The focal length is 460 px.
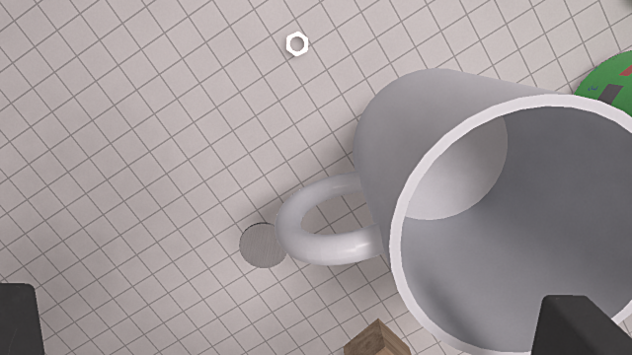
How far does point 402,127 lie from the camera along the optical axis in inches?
5.97

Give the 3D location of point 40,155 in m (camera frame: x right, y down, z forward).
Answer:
(-0.136, -0.011, 0.229)

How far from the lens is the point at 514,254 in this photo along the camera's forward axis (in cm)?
18.5

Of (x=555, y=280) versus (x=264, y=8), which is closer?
(x=555, y=280)

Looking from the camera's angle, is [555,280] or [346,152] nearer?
[555,280]

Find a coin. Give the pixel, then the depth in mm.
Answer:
(261, 246), 243 mm

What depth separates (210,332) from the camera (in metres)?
0.260

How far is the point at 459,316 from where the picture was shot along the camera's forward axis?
0.152 meters

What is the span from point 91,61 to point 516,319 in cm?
20.9

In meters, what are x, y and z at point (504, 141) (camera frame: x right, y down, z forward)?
(0.092, -0.018, 0.227)

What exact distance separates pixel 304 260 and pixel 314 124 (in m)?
0.093

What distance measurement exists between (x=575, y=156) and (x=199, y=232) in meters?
0.175

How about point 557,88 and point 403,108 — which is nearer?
point 403,108

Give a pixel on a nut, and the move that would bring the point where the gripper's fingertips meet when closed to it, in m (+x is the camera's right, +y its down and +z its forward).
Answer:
(288, 43), offset (-0.007, -0.097, 0.107)

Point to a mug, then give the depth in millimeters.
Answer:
(483,204), 230 millimeters

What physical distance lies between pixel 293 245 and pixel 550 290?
0.292 ft

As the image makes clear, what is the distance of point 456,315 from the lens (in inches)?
5.96

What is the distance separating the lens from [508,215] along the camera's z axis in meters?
0.208

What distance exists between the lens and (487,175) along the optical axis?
232 mm

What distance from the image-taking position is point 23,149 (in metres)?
0.228
